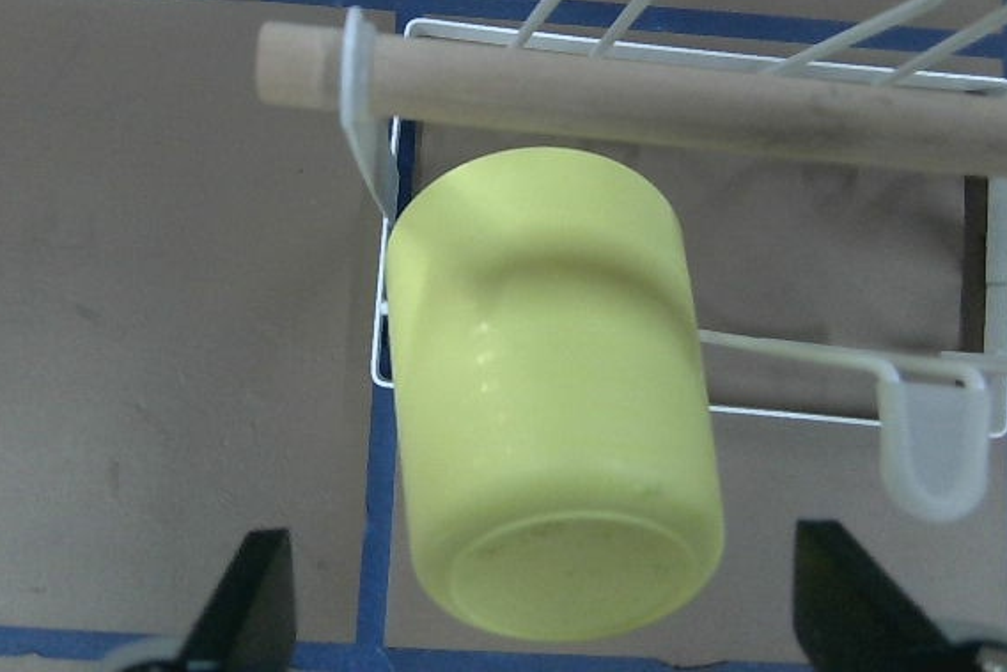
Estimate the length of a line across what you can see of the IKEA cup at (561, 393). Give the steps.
Real size ≈ 6.4 cm
Edge pixels: (397, 415), (703, 375)
Size in pixels = sqrt((703 - 397)^2 + (415 - 375)^2) = 309 px
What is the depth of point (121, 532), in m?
0.288
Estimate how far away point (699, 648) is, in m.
0.294
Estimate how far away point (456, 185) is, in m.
0.185
